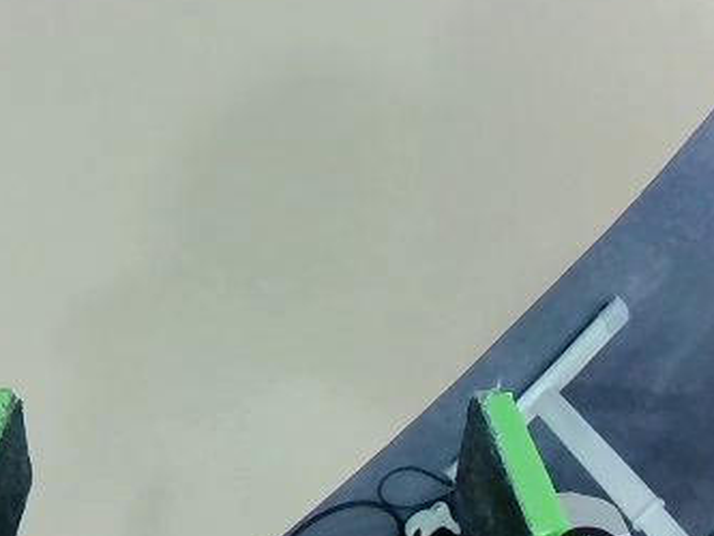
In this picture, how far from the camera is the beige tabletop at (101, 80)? roughly 10.9 inches
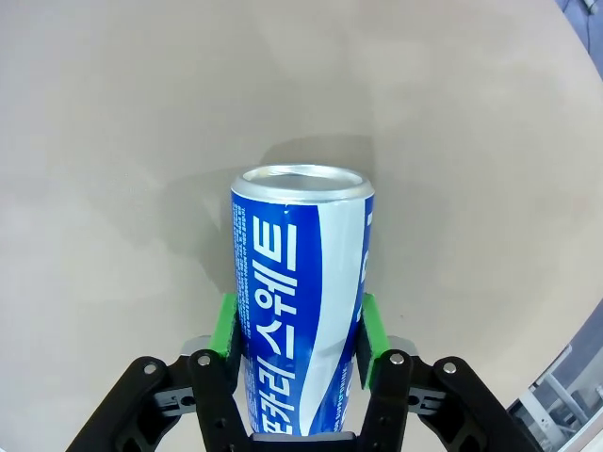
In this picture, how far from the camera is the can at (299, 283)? roughly 4.1 inches
